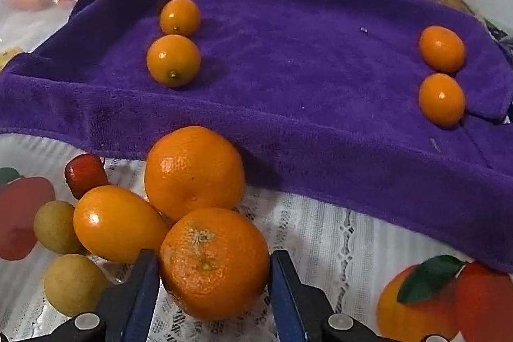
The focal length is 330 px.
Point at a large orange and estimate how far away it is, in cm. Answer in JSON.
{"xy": [214, 260], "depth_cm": 10.2}
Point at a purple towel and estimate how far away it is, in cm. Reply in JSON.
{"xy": [313, 68], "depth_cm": 20.8}
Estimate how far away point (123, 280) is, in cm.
13.6
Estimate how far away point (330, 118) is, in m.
0.180
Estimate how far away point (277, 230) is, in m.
0.145
